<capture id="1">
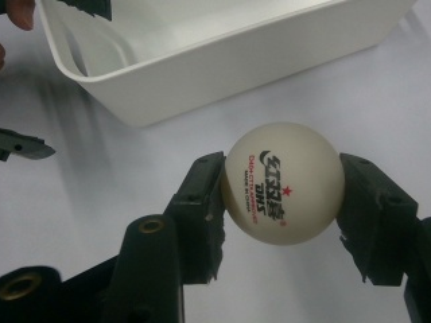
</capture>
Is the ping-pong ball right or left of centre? Right
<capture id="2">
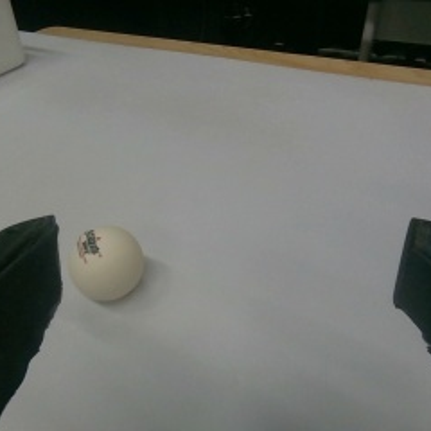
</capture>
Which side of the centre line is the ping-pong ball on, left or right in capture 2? Left
